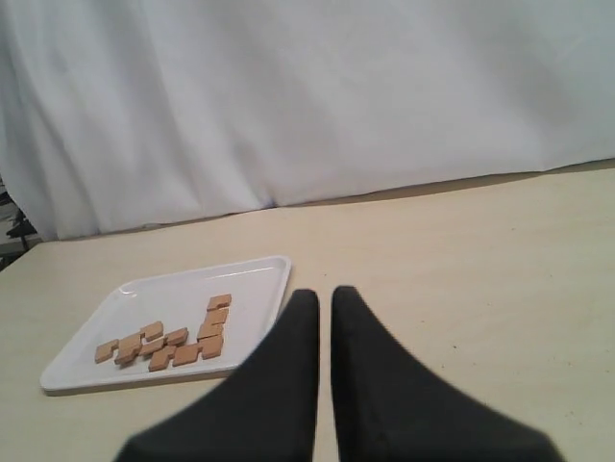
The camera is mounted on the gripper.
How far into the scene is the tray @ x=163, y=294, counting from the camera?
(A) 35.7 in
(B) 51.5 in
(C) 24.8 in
C
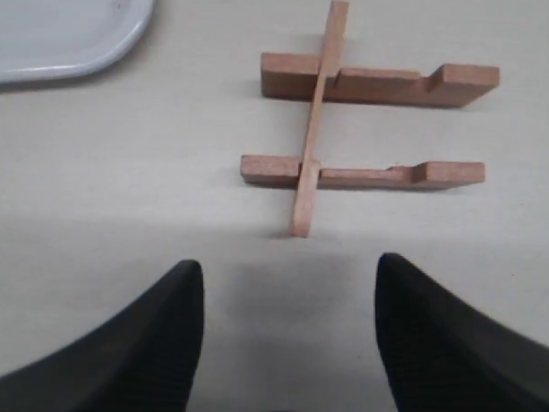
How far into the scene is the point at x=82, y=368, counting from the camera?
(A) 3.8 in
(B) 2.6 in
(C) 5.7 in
B
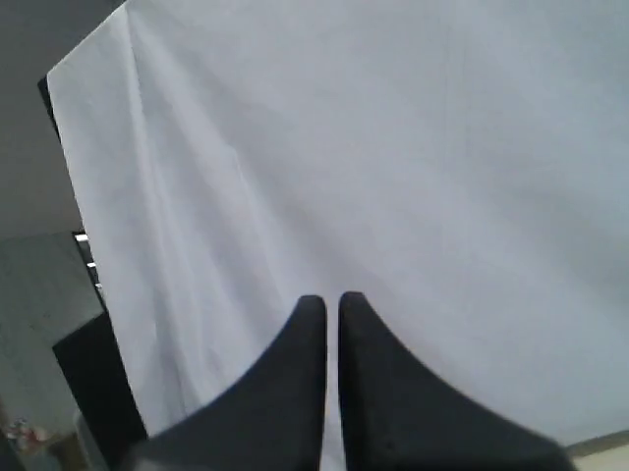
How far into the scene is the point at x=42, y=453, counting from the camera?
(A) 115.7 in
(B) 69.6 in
A
